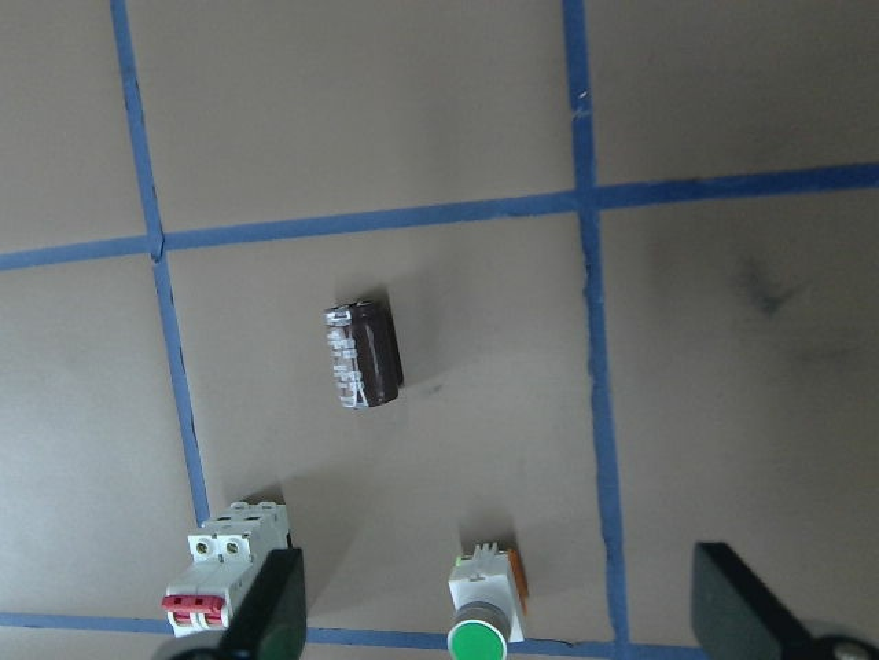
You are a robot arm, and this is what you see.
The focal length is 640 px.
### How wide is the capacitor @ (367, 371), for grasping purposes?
3.1 centimetres

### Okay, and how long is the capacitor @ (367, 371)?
5.0 centimetres

